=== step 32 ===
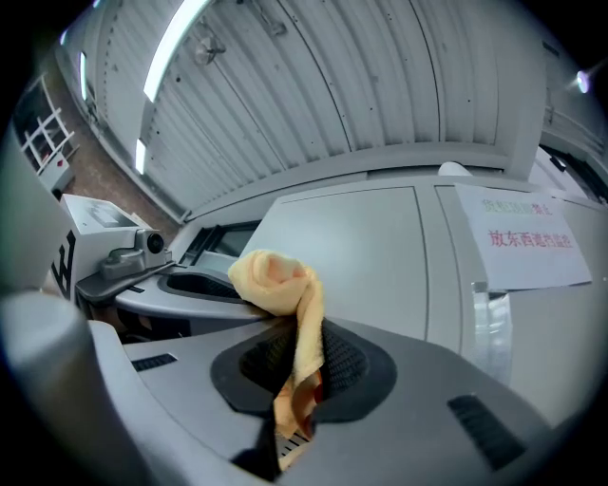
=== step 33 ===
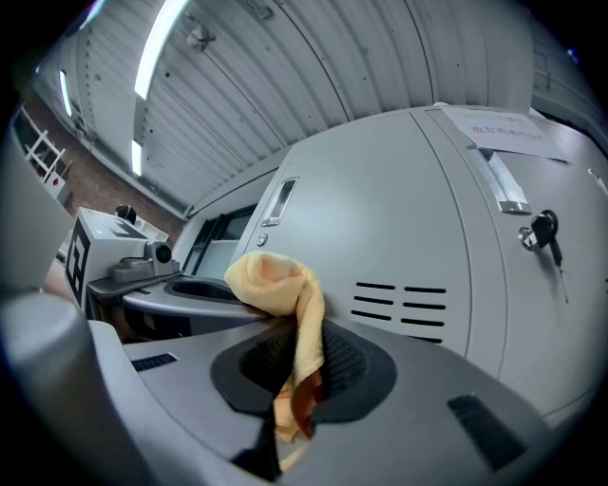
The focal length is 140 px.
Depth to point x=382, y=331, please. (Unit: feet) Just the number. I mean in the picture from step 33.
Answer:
0.2
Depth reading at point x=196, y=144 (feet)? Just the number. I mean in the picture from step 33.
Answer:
4.9
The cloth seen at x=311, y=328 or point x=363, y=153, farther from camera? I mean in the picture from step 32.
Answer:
point x=363, y=153
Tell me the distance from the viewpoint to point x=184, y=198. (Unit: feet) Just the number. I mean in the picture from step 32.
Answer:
9.5
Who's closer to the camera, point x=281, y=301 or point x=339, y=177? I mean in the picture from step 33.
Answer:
point x=281, y=301
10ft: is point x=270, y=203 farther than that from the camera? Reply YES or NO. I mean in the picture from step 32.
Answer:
NO.
